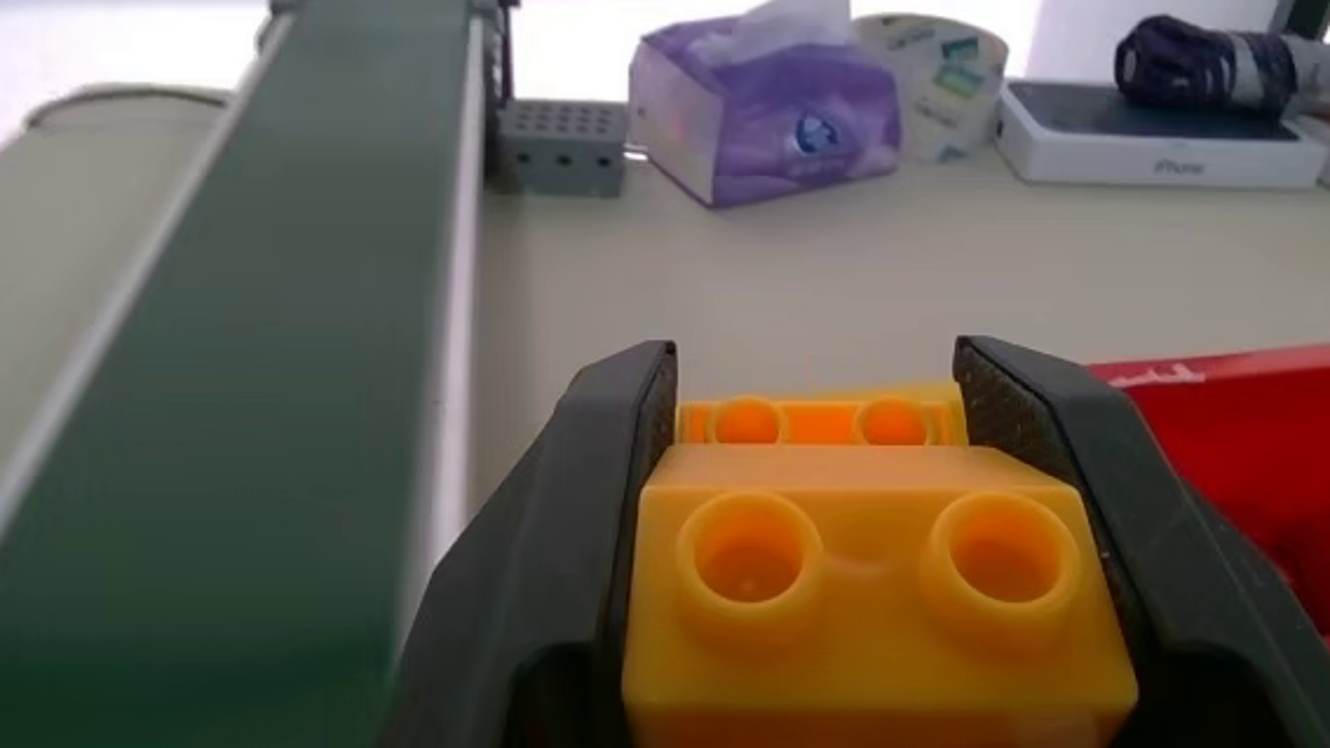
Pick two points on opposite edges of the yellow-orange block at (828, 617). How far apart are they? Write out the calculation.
True size ≈ 3.3 cm
Opposite edges: (636, 617), (1117, 617)
Size in pixels = 1117 − 636 = 481 px
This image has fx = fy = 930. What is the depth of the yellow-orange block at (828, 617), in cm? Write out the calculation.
Depth = focal length × true size / size in pixels = 930 × 3.3 / 481 = 6.4 cm
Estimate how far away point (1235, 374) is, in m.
0.25
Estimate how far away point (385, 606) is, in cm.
16.9
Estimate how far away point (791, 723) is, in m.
0.06
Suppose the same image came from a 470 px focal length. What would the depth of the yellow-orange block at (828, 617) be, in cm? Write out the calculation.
Depth = focal length × true size / size in pixels = 470 × 3.3 / 481 = 3.2 cm
